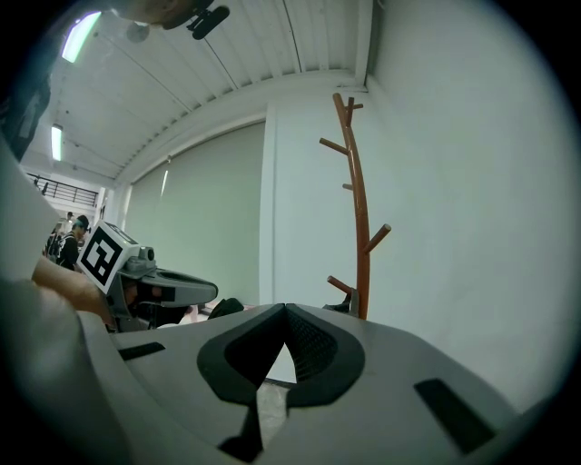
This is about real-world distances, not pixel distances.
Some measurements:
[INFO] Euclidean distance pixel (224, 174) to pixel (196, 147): 24.9 inches
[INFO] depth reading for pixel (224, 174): 40.1 inches
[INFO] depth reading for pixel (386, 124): 25.3 inches
